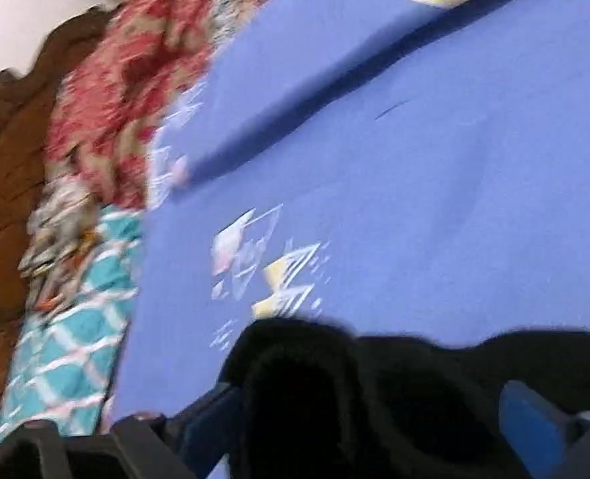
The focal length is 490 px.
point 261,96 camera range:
55.0 cm
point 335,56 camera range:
44.2 cm
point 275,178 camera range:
51.0 cm
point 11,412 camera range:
77.7 cm
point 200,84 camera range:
73.3 cm
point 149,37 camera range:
85.3 cm
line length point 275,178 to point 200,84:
31.2 cm
